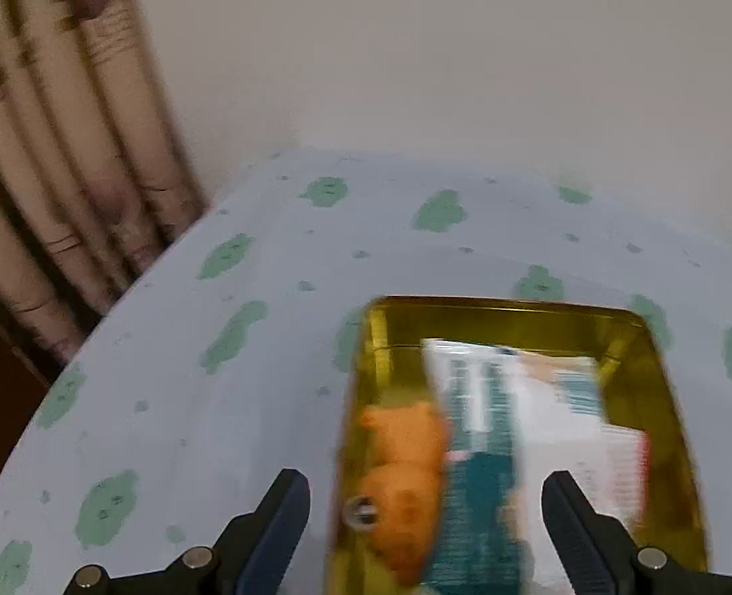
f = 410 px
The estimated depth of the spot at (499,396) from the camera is 16.3 cm.
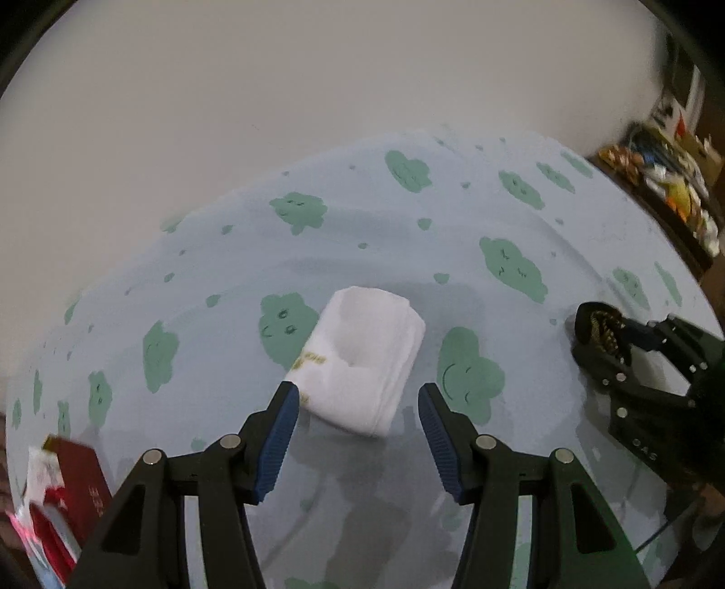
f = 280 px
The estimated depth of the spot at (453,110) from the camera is 29.4 cm.
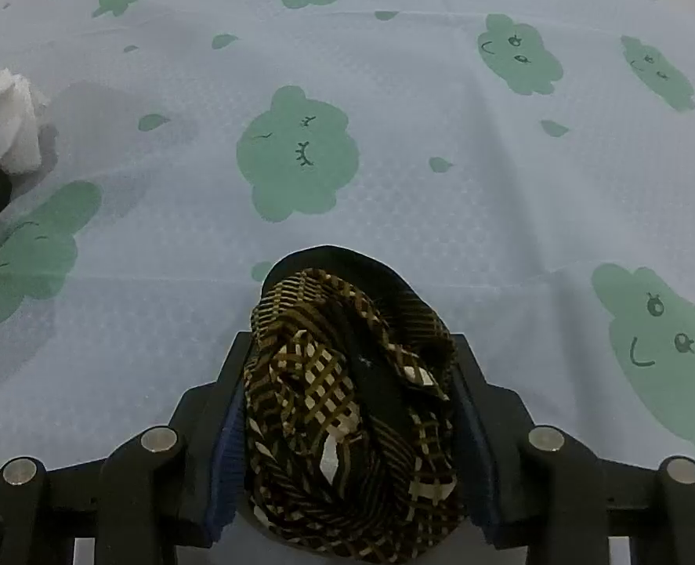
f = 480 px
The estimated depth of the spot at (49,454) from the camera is 10.6 cm.
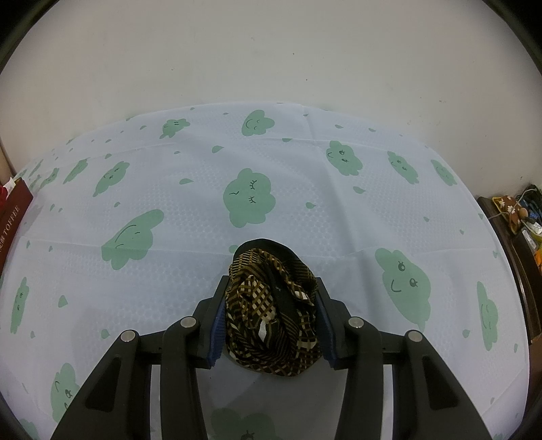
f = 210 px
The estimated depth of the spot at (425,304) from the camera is 11.1 cm.
